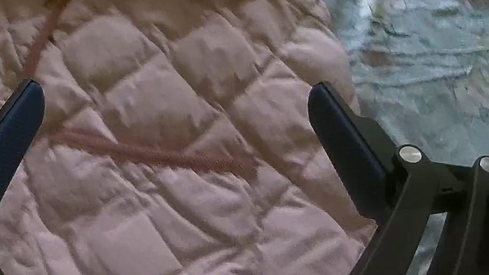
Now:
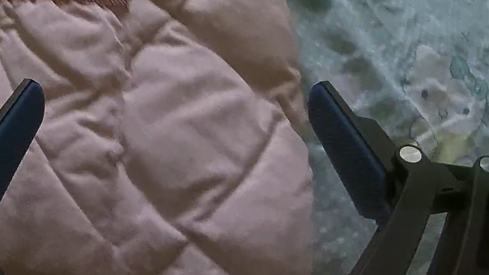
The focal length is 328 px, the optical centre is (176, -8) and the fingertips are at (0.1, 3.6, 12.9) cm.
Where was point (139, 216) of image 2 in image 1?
out of view
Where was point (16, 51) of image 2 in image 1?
[167, 216]
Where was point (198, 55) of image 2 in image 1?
[313, 214]
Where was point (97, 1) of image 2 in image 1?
[232, 171]
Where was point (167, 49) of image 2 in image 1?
[290, 210]
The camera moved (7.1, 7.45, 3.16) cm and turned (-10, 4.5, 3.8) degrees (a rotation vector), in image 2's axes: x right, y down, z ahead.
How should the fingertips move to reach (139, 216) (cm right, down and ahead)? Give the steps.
In image 1: out of view, so can't triangulate
Depth ≈ 10.4 cm
Right of the camera ≈ -1.4 cm
Down from the camera ≈ 8.6 cm
From the fingertips = (right, down, depth) − fingertips = (-1.4, 8.6, 10.4) − (0.1, 3.6, 12.9) = (-1.5, 5.0, -2.5) cm
Between the fingers? no
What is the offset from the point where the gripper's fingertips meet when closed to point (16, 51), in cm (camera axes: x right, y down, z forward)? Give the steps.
In image 1: (167, 216)
Lens distortion: too large to triangulate
Depth ≈ 15.3 cm
Right of the camera ≈ -8.2 cm
Down from the camera ≈ 3.0 cm
From the fingertips = (right, down, depth) − fingertips = (-8.2, 3.0, 15.3) − (0.1, 3.6, 12.9) = (-8.3, -0.6, 2.4) cm
Between the fingers? no
